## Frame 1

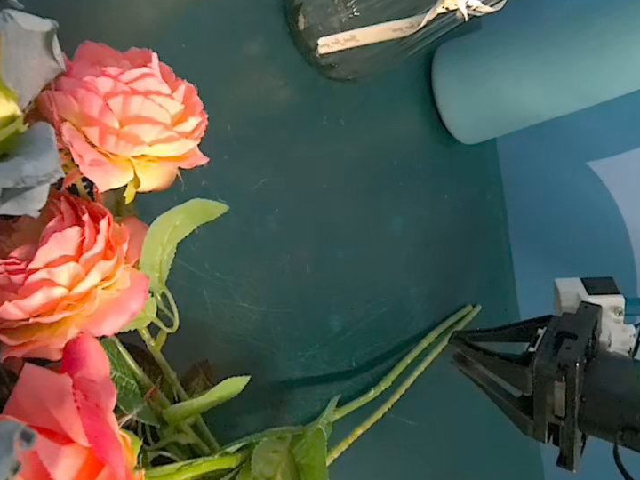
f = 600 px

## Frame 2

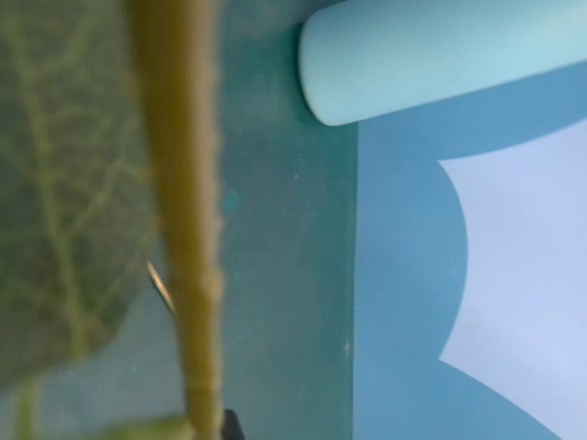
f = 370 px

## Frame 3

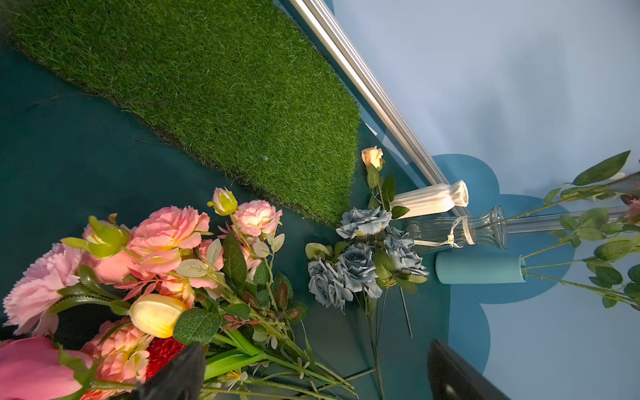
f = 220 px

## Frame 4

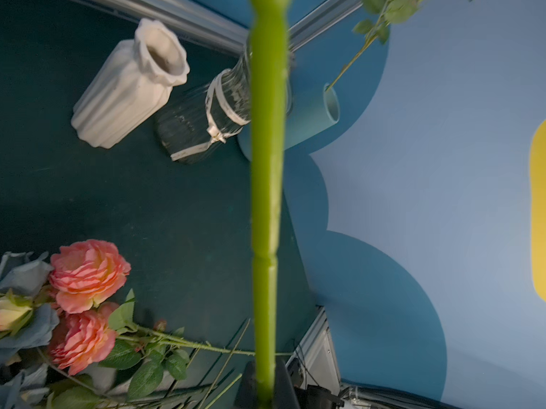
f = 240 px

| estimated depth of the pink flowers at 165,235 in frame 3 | 19.1 cm. |
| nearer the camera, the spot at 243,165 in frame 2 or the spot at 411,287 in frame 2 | The spot at 243,165 in frame 2. |
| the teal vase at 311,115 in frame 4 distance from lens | 47.1 cm. |
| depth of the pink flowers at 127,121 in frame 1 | 21.1 cm. |
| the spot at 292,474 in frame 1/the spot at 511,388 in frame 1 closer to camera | The spot at 292,474 in frame 1. |
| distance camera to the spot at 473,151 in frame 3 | 58.3 cm. |
